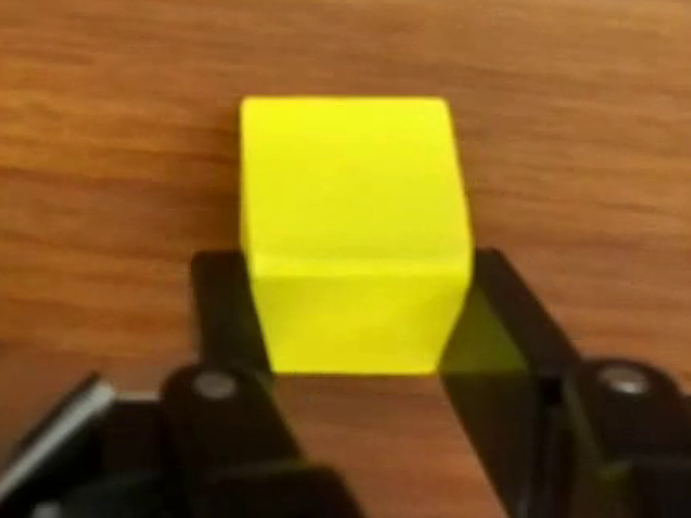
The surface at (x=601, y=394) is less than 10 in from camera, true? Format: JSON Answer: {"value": true}
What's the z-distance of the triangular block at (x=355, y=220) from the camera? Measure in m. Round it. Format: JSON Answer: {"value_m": 0.16}
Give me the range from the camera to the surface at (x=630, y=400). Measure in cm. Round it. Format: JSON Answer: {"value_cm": 13}
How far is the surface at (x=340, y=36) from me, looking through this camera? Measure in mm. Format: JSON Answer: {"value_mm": 177}
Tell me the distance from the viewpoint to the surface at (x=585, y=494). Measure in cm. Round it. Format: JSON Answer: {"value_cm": 12}
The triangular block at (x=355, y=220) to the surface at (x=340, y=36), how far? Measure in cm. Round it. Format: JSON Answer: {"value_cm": 3}
